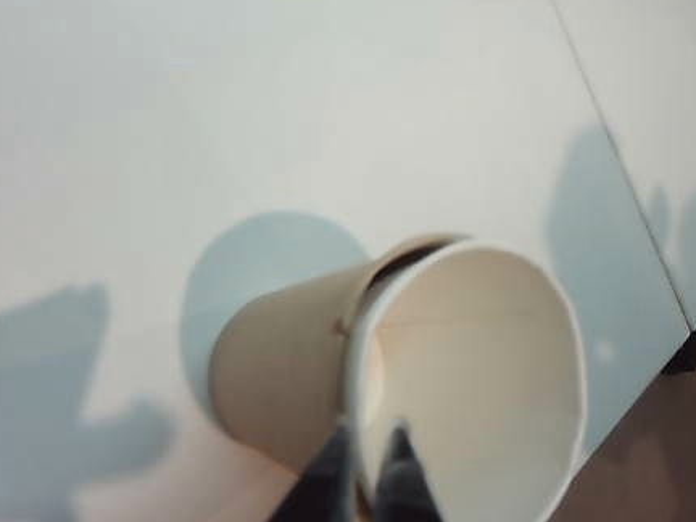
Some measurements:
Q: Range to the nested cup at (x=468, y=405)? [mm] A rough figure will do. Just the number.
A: 215
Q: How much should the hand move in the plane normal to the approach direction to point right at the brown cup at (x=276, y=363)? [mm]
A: left 36; down 64
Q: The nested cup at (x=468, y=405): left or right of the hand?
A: right
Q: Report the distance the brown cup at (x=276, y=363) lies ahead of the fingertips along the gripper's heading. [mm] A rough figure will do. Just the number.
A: 82
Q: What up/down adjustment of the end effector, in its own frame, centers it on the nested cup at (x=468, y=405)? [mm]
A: down 87
